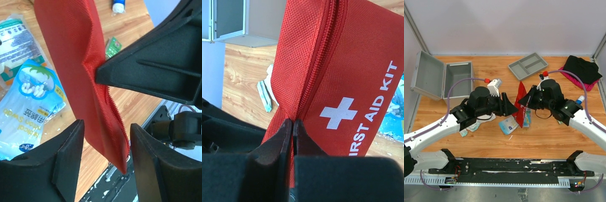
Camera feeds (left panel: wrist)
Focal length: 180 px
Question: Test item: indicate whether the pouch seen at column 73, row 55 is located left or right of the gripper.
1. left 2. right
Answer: 1

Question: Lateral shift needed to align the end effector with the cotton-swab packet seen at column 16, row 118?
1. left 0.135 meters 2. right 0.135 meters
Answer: 1

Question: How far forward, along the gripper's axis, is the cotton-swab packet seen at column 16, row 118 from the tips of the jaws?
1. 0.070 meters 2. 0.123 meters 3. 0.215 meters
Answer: 1

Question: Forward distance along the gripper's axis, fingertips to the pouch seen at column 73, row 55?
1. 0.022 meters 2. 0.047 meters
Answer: 2

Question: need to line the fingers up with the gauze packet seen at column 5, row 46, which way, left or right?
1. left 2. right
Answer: 1

